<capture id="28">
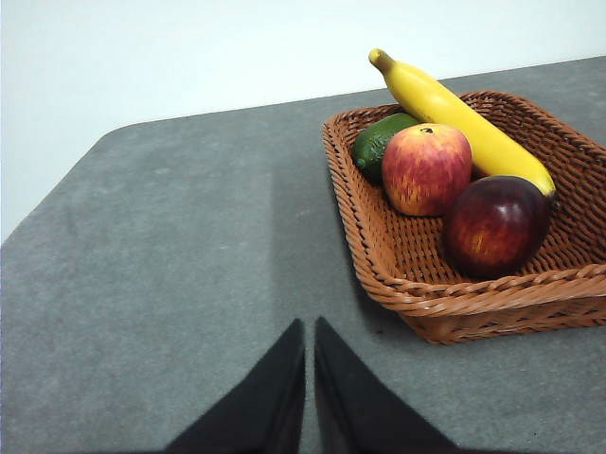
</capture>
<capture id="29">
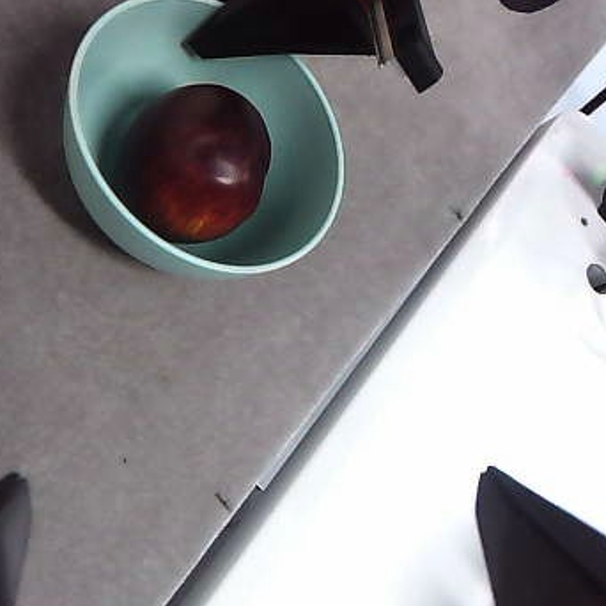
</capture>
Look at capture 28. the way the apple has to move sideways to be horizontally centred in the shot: left.
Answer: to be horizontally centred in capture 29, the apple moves right.
